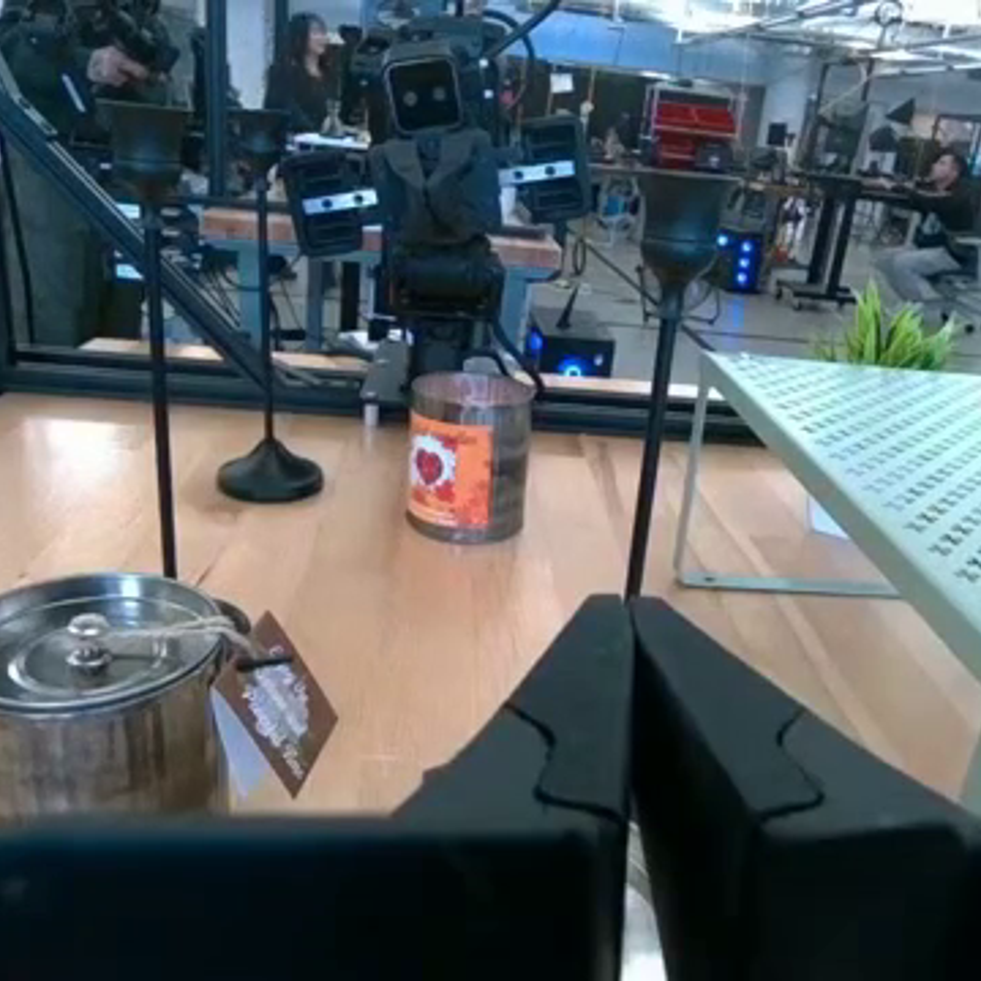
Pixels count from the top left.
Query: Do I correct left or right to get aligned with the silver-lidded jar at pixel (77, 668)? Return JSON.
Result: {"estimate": "left"}
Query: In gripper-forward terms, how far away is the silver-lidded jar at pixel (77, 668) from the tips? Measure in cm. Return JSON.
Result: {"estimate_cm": 12.1}
